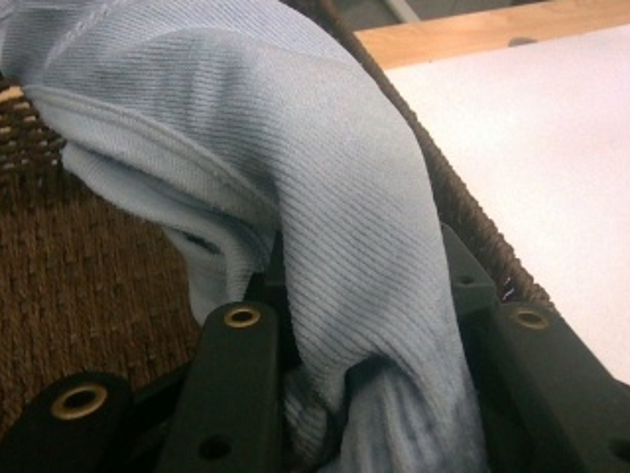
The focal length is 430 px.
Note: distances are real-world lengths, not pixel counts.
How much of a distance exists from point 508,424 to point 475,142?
332 millimetres

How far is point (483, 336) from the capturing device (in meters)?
0.073

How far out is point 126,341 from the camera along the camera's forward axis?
9.42 inches

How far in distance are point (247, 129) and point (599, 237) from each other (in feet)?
1.064

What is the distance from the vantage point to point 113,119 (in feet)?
0.308

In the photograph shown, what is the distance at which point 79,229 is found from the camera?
27.6cm

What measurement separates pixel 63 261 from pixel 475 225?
0.239 meters

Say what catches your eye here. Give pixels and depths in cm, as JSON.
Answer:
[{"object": "blue cloth", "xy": [298, 186], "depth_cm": 7.3}]

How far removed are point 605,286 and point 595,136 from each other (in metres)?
0.159

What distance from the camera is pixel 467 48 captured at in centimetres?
47.3

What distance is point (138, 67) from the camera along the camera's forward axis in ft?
0.284

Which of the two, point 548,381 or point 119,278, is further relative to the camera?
point 119,278

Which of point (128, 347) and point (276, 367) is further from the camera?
point (128, 347)

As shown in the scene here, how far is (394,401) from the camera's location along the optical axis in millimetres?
67

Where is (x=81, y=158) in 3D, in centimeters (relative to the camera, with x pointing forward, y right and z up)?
(10.4, -5.6, 1.9)

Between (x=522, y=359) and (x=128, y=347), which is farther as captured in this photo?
(x=128, y=347)

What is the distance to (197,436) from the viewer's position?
51mm

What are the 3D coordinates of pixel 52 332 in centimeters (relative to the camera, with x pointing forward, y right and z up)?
(24.0, -14.7, -5.4)
